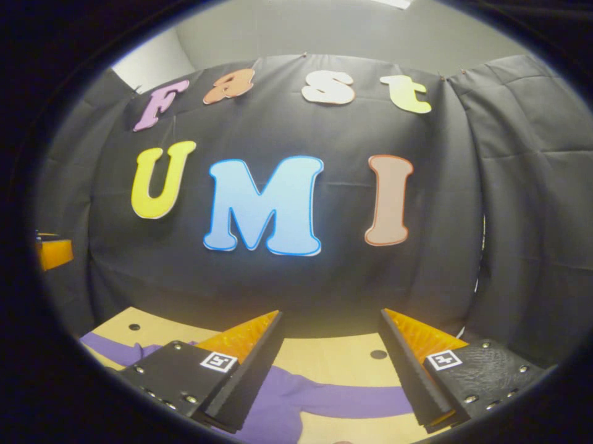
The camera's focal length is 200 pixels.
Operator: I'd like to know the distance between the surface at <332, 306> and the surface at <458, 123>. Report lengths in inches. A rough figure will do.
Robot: roughly 39 inches
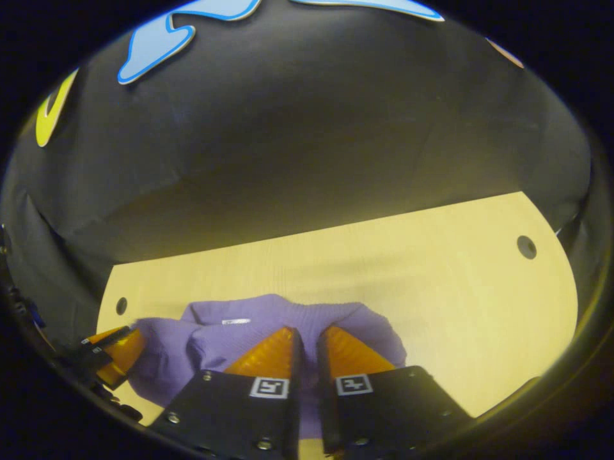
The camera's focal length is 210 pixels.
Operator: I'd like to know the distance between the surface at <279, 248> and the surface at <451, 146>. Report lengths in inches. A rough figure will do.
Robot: roughly 13 inches
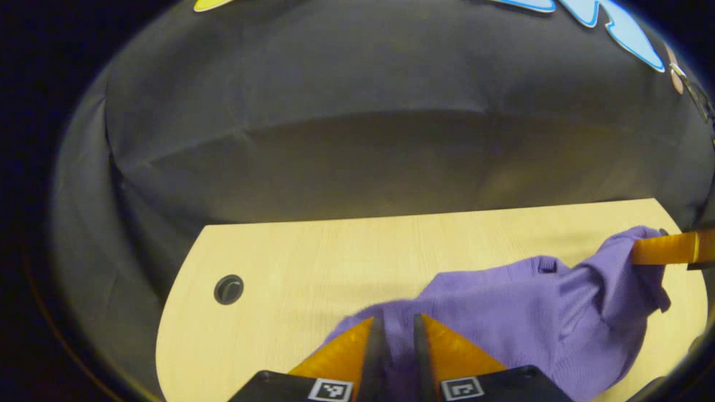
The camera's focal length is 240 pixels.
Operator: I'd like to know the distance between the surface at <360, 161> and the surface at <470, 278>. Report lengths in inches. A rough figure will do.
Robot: roughly 9 inches
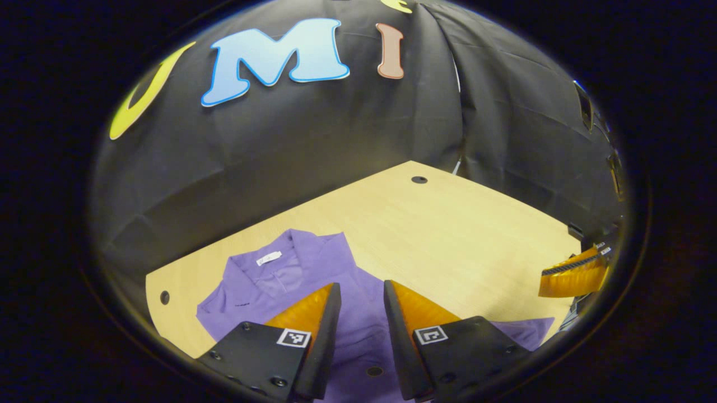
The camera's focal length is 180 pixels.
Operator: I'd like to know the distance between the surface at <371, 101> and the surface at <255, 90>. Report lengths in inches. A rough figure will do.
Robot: roughly 14 inches
